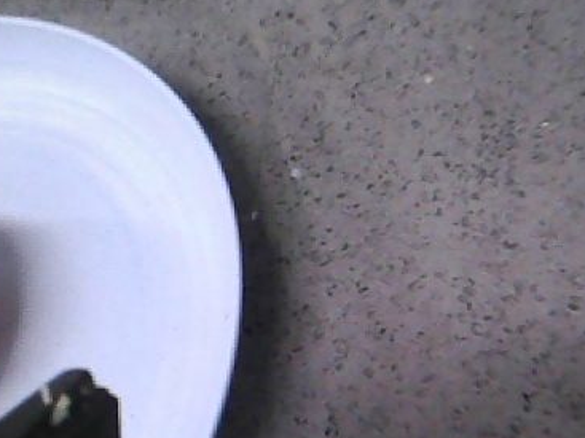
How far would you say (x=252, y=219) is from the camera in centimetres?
25.8

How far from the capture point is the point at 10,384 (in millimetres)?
250

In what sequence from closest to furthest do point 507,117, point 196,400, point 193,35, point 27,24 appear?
point 196,400 → point 507,117 → point 27,24 → point 193,35

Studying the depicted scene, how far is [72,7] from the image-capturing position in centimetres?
31.6

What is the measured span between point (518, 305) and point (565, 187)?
41mm

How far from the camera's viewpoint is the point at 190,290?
23.7 centimetres

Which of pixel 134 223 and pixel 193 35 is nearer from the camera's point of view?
pixel 134 223

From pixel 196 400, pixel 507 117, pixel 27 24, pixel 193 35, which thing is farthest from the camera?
pixel 193 35

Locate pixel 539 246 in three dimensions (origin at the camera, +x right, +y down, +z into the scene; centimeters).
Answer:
(7.4, 0.8, 23.0)

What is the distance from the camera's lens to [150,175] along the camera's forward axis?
0.259 metres

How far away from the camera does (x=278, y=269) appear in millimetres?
247

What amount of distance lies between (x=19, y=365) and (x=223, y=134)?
0.322ft

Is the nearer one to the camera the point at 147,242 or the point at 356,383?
the point at 356,383

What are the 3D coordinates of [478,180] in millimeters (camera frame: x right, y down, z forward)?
(59, -12, 244)

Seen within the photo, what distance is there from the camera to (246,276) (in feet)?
0.818

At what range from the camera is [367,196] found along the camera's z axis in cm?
25.1

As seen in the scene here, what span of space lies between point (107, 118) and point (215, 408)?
0.115m

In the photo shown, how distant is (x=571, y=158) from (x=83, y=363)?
0.163 m

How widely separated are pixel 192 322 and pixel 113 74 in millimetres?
87

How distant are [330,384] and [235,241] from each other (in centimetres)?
5.0

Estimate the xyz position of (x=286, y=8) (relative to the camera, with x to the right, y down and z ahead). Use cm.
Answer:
(-0.2, -7.8, 29.2)

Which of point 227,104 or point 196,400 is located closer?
point 196,400

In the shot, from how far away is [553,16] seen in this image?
265 mm
